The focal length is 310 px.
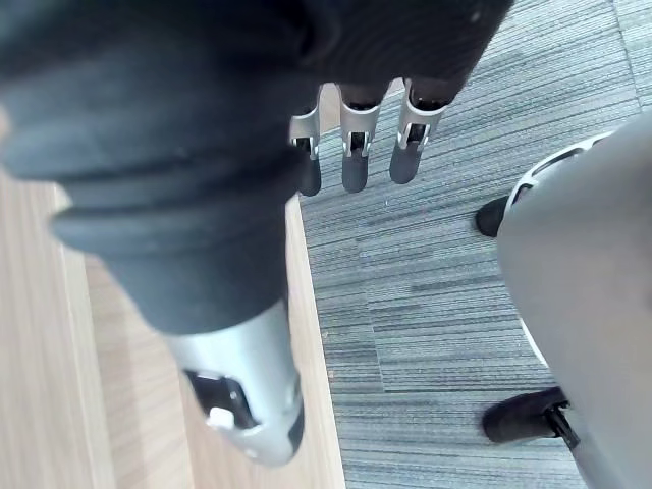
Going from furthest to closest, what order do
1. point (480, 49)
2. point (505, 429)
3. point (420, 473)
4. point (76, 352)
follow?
point (420, 473)
point (505, 429)
point (76, 352)
point (480, 49)

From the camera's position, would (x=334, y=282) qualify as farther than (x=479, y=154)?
Yes

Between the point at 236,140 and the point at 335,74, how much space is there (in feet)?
0.093

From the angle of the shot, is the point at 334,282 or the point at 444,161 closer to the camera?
the point at 444,161

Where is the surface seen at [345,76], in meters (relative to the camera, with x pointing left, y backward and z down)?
(-0.006, -0.063, -0.036)

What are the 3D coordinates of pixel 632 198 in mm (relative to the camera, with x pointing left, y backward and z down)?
(-151, -146, -27)

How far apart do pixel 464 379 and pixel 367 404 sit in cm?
19.6

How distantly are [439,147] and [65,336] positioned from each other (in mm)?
588

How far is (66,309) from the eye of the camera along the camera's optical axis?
249 millimetres

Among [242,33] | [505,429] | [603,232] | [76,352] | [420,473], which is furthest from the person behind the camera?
[420,473]

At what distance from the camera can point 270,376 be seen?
6.7 centimetres

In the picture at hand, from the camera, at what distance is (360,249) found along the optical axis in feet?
2.052

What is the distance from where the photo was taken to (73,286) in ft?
0.836

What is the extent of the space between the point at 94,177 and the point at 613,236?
210mm

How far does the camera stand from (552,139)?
1.613ft

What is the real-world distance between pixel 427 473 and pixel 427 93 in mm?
687

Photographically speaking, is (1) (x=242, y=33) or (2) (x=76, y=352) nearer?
(1) (x=242, y=33)

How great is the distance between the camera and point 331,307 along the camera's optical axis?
2.143 ft

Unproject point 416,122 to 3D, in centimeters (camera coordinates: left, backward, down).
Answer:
(-4.1, -13.0, -5.6)

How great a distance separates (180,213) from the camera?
4.5cm

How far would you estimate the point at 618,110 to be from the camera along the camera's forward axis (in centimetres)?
45.7

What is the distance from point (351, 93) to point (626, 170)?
0.482 ft

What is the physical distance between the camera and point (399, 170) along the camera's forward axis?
172 mm
